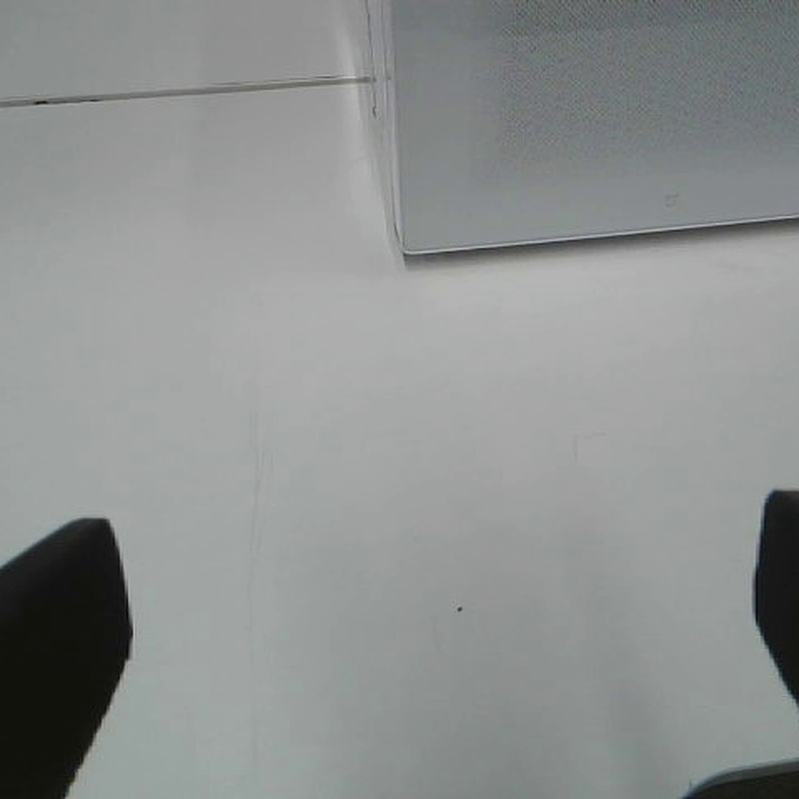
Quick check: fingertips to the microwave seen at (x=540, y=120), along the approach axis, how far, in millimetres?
Around 382 millimetres to go.
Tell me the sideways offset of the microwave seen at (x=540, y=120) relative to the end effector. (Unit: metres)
0.058 metres right, roughly.
